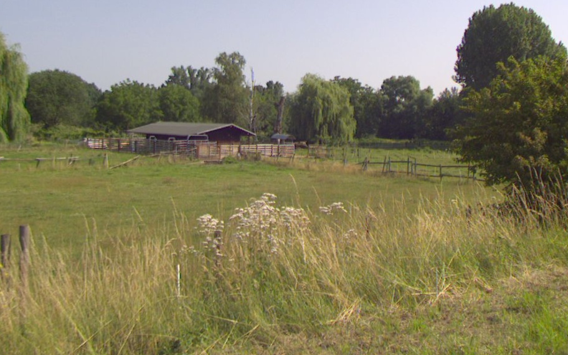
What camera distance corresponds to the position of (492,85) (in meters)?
13.5

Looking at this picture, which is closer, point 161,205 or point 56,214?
point 56,214

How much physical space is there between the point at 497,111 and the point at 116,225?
1289 centimetres

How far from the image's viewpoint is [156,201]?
27579 millimetres

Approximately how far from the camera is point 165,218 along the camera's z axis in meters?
22.0

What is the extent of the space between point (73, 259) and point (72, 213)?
8.91 meters

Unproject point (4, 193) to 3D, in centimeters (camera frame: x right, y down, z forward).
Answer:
(-1398, 73, 3066)

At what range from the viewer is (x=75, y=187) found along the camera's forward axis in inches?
1328

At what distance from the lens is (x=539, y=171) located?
12406 millimetres

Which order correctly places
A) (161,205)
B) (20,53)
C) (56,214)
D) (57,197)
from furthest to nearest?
(20,53) > (57,197) > (161,205) > (56,214)

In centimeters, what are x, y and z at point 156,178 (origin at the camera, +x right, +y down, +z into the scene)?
(-903, 3, 4333)

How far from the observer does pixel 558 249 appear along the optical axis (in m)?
9.01

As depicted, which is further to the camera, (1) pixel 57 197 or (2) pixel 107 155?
(2) pixel 107 155

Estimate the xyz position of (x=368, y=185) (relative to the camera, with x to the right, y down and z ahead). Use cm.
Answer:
(523, 47, 3855)

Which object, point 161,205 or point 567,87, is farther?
point 161,205

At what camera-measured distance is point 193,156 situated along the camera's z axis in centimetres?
6604

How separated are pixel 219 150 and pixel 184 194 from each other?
35.2 meters

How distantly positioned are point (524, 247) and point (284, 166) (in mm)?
48354

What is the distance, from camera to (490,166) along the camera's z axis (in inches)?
494

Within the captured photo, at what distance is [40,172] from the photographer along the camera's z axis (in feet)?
150

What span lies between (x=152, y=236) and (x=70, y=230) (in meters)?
3.15

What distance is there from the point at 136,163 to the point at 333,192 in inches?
1119

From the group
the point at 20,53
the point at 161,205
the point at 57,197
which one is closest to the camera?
the point at 161,205
